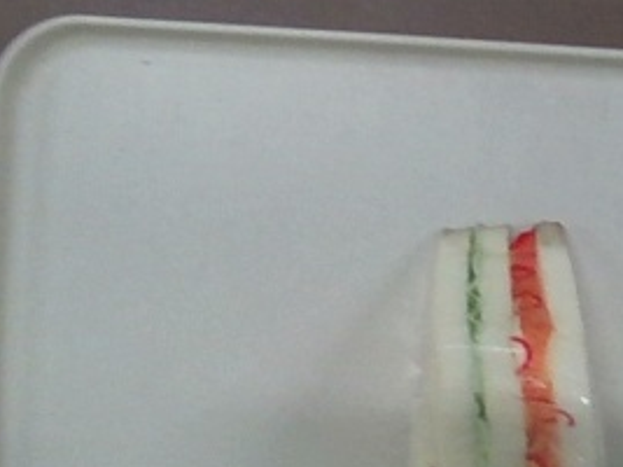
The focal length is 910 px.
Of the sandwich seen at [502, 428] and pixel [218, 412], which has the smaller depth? The sandwich seen at [502, 428].
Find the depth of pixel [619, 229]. 338 mm.
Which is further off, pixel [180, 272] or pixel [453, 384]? Pixel [180, 272].
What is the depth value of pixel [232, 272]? 355 mm.
